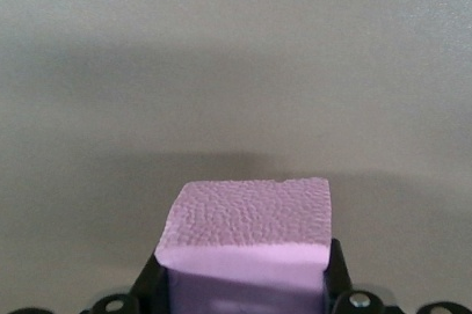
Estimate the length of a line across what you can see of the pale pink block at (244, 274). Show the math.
Physical span ≈ 4.5 cm
Edge pixels: (171, 274), (321, 274)
Span in pixels = 321 - 171 = 150 px
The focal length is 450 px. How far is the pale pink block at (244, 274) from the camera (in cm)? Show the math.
Distance from the camera = focal length × physical span / span in pixels = 450 × 4.5 / 150 = 13.5 cm
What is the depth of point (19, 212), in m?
0.266
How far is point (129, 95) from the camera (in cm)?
25.1
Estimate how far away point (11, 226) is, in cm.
26.8
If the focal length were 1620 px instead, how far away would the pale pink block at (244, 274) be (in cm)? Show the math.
Distance from the camera = focal length × physical span / span in pixels = 1620 × 4.5 / 150 = 48.6 cm
